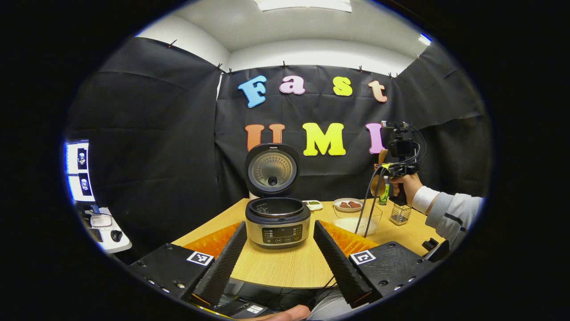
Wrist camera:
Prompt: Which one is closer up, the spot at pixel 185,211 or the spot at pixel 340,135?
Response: spot at pixel 185,211

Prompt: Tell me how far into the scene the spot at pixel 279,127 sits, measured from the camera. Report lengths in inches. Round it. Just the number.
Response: 41

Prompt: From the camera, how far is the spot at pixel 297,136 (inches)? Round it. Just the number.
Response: 41

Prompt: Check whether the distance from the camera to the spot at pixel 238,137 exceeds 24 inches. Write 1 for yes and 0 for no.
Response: 1

